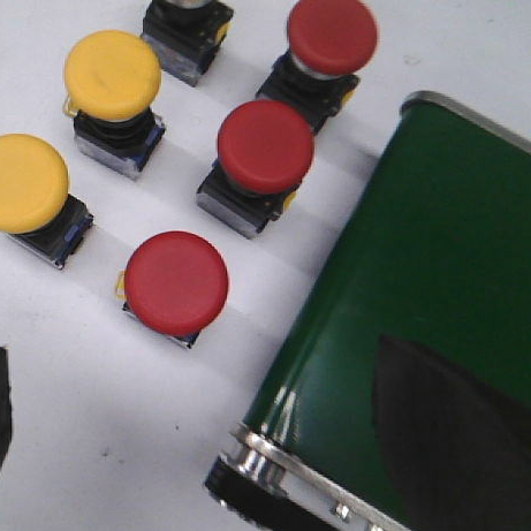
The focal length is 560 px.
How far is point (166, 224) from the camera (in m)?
0.285
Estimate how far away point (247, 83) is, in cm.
30.6
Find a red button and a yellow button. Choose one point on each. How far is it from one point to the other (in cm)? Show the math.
Red button: at (175, 279), depth ≈ 20.3 cm
Yellow button: at (17, 179), depth ≈ 20.7 cm
Offset in the image plane ≈ 6.8 cm
Depth offset = 20.7 - 20.3 = 0.4 cm
Straight-line distance = sqrt(offset in the image plane^2 + depth offset^2) = sqrt(6.8^2 + 0.4^2) = 6.8 cm
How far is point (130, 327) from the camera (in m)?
0.272
